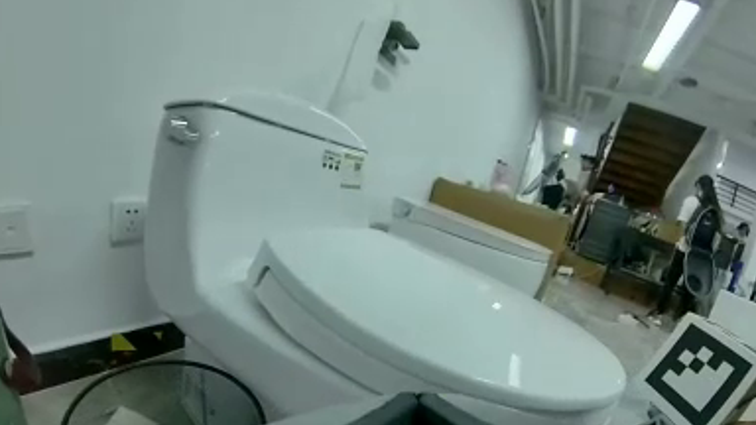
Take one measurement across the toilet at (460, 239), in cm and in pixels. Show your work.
Physical size: about 67.1 cm
Opposite edges: (394, 211), (545, 275)
Size in pixels = sqrt((545 - 394)^2 + (275 - 211)^2) = 164 px
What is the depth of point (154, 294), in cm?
38.5
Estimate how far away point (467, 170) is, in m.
2.31
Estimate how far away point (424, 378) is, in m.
0.22
